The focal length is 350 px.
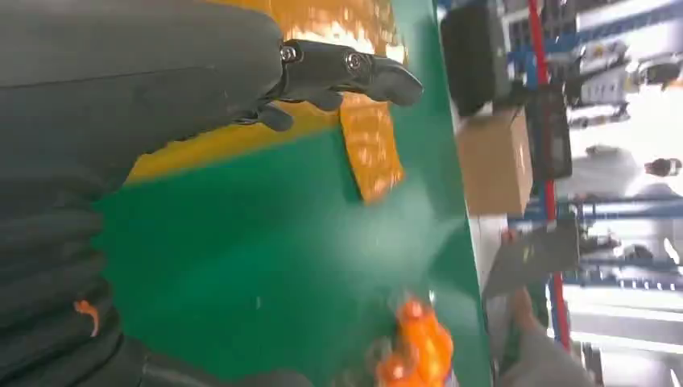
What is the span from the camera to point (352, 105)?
1.319 feet

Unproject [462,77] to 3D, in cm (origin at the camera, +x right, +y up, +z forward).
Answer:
(26.0, 26.0, 76.0)

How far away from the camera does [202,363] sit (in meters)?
0.227

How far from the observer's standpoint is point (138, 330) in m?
0.197

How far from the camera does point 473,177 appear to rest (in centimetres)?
77.1

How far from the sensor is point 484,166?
2.475 feet

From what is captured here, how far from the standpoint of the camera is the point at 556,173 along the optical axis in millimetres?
1515

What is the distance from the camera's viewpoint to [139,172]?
20.5 centimetres

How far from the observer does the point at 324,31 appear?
36.7cm

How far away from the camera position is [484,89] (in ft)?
2.485
